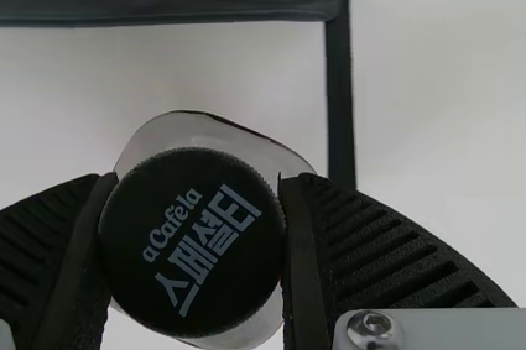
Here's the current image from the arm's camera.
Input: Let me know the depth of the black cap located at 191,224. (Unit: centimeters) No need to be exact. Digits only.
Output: 9
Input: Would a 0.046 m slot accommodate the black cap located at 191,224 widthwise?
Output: Yes
